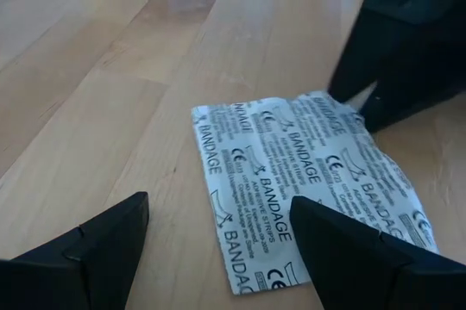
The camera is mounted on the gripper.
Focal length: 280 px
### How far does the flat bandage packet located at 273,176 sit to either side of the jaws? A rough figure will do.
Best guess: 2 centimetres right.

